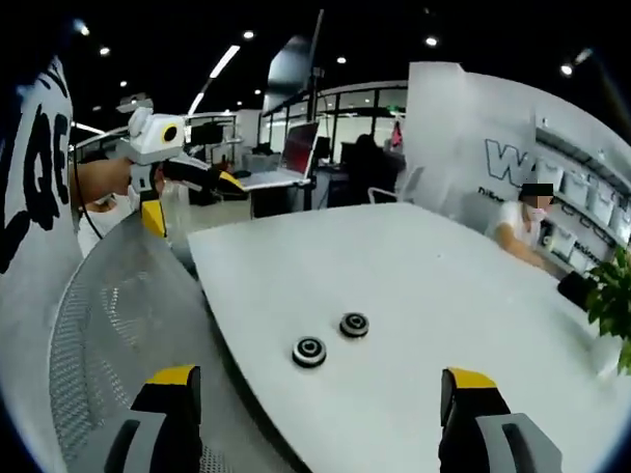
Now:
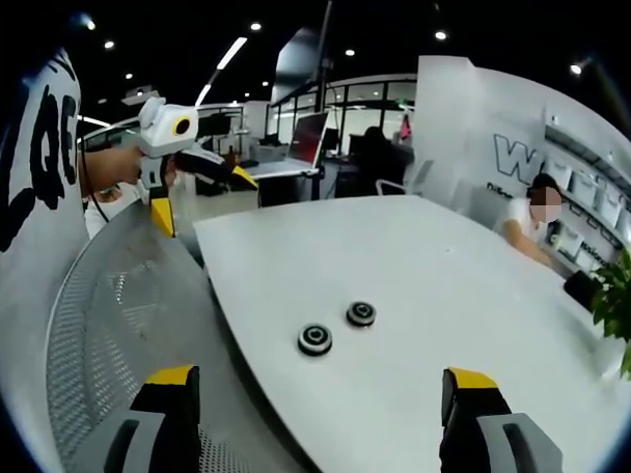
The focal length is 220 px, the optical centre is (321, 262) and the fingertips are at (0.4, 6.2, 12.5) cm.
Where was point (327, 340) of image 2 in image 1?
[321, 352]
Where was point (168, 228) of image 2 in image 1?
[159, 227]
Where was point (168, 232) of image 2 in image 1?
[159, 232]
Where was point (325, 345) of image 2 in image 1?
[319, 357]
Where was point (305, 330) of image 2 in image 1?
[299, 342]
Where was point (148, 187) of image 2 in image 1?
[139, 191]
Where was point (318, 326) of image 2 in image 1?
[311, 338]
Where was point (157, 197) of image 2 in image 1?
[147, 199]
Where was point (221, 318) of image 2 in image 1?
[215, 331]
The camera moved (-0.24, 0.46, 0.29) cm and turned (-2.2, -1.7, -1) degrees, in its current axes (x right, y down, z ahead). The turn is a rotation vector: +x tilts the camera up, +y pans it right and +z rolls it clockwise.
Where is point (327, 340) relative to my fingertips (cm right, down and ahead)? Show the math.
Same point in image 1: (321, 352)
Lens distortion: small
With the camera's turn undone = (321, 352) rotated by (2.2, 1.7, 1) degrees = (326, 342)
Shift in y = 342 - 340 = 2 px, too small to triangulate
Depth ≈ 25.9 cm
Right of the camera ≈ 0.8 cm
Down from the camera ≈ 9.7 cm
From the fingertips = (right, down, depth) - fingertips = (0.8, 9.7, 25.9) - (0.4, 6.2, 12.5) = (0.4, 3.5, 13.4) cm
If I closed now, would that point be between the fingertips? no
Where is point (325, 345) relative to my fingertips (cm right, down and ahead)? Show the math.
Same point in image 1: (319, 357)
Lens distortion: small
With the camera's turn undone = (319, 357) rotated by (2.2, 1.7, 1) degrees = (324, 347)
Shift in y = 347 - 345 = 2 px, too small to triangulate
Depth ≈ 25.2 cm
Right of the camera ≈ 0.5 cm
Down from the camera ≈ 10.1 cm
From the fingertips = (right, down, depth) - fingertips = (0.5, 10.1, 25.2) - (0.4, 6.2, 12.5) = (0.1, 3.9, 12.7) cm
If I closed now, would that point be between the fingertips? no
